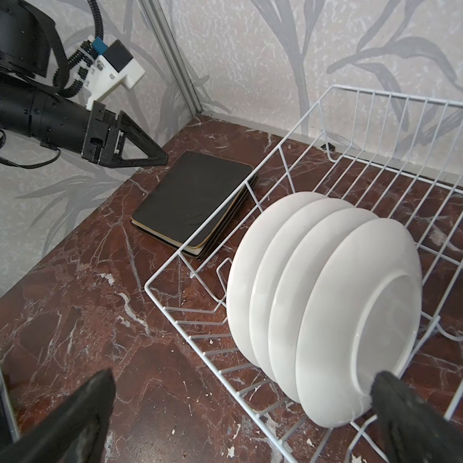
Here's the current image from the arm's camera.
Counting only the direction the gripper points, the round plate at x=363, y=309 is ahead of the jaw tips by 10.3 cm.
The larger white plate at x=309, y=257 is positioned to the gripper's right.
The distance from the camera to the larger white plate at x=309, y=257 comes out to 22.4 cm.
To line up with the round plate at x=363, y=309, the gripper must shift right.
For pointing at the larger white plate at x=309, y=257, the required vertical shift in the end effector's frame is down.
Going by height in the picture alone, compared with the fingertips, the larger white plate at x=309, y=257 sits higher.
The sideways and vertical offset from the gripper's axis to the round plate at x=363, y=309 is 10.5 cm to the right and 6.2 cm down.
